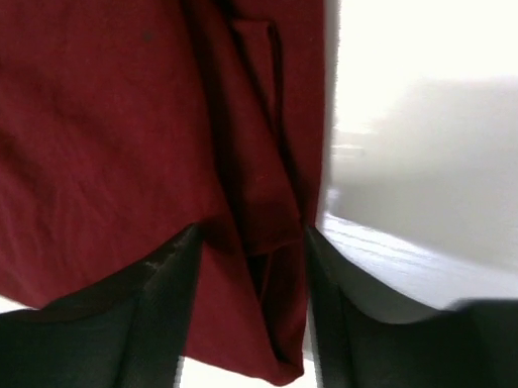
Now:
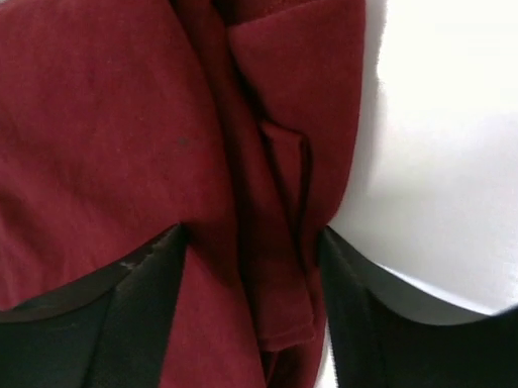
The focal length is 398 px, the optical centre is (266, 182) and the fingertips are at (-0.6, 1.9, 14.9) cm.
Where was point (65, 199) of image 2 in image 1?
[47, 123]
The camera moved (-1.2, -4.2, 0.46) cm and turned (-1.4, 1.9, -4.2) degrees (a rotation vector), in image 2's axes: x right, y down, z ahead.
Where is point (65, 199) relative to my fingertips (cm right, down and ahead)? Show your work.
Match in image 1: (47, 123)
Lens distortion: small
With the camera's turn undone = (47, 123) rotated by (1.4, -1.9, 4.2) degrees = (34, 95)
Disparity in y = 95 − 199 = -104 px
Pixels from centre = 95 − 182 = -87 px
Depth = (focal length × move down − pixels from centre × move ahead) / disparity = (398 × (-4.2) − (-87) × 0.46) / (-104) = (-1671.6 − (-40.02)) / (-104) = -1631.58 / (-104) = 15.7 cm
Right of the camera = (x − centre x) × depth / focal length = (65 − 266) × 15.7 / 398 = -7.9 cm
Down from the camera = (y − centre y) × depth / focal length = (199 − 182) × 15.7 / 398 = 0.7 cm
Offset = (right, down, depth) − fingertips = (-7.9, 0.7, 15.7) − (-0.6, 1.9, 14.9) = (-7.3, -1.2, 0.8) cm
Would the fingertips close on that exact spot? no
